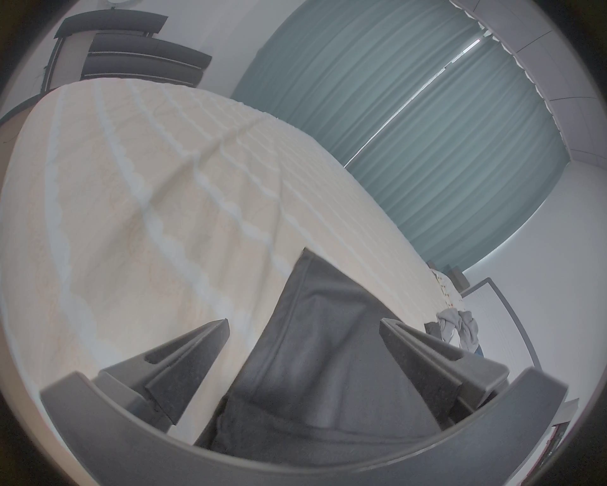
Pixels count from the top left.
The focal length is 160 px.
closer one? the surface at (252, 156) / the surface at (308, 140)
Answer in a sentence.
The nearer one is the surface at (252, 156).

Give me the range from the camera to the surface at (254, 229). (in inches) Tell me briefly.
Estimated at 6.7 inches.

Work out how far the surface at (275, 233) is from the surface at (301, 272). (in inches) Answer in a sentence.
It comes to 2.1 inches.

How far from the camera would you say the surface at (301, 272) is in inches? Tell me briefly.
6.8 inches.

Is the surface at (207, 225) or the surface at (275, 233) the nearer one? Answer in a sentence.
The closer one is the surface at (207, 225).

Next, the distance between the surface at (207, 225) and the surface at (252, 156). (in inches) Answer in a sentence.
It's about 7.6 inches.

The surface at (198, 242) — depth in inches? Tell me briefly.
Estimated at 4.7 inches.

